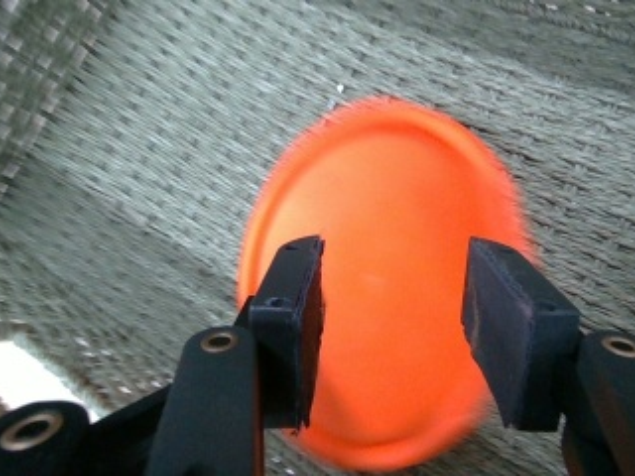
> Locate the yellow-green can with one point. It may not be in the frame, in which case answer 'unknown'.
unknown
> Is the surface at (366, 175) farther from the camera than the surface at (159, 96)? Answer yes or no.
No.
